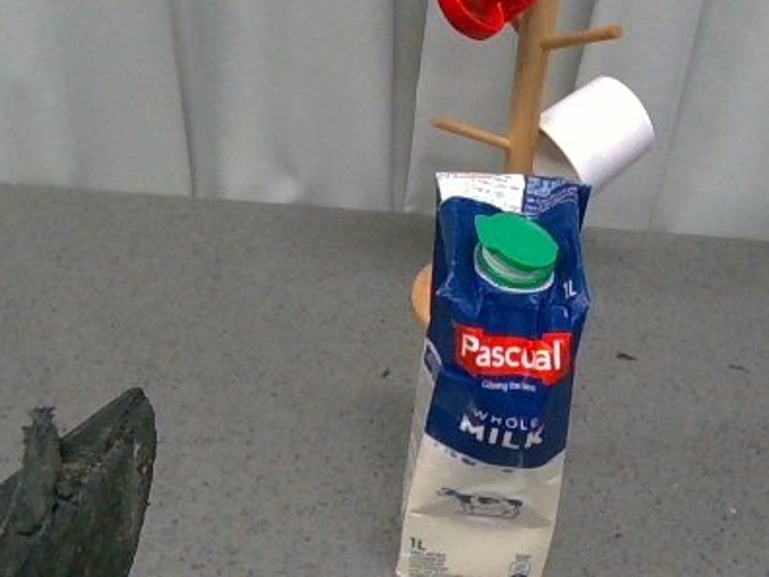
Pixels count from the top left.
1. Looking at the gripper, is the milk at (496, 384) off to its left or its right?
right
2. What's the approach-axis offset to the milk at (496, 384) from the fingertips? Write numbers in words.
sixteen centimetres
